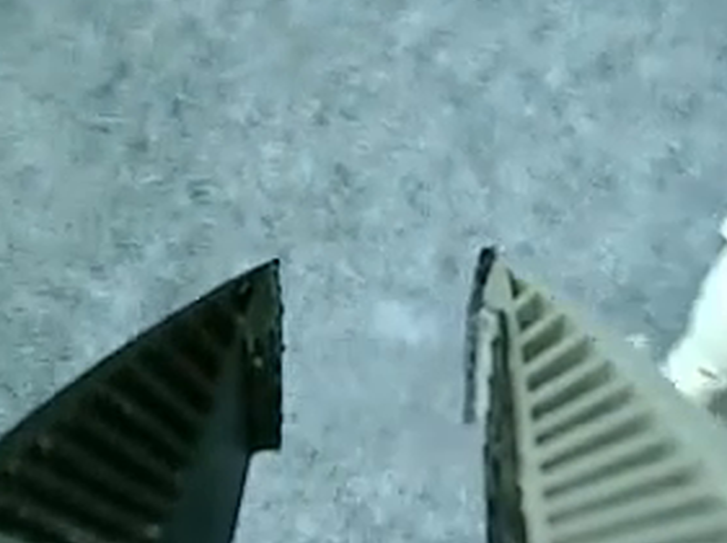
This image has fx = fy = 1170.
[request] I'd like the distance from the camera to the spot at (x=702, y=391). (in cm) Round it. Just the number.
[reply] 19
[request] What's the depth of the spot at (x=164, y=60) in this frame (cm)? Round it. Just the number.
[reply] 17
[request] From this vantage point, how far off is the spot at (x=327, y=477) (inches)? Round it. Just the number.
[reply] 8
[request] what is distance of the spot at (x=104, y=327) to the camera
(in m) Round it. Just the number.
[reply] 0.20
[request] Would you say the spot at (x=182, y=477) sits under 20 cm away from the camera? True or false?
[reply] True.
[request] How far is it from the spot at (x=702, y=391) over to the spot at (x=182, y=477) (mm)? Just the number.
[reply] 112
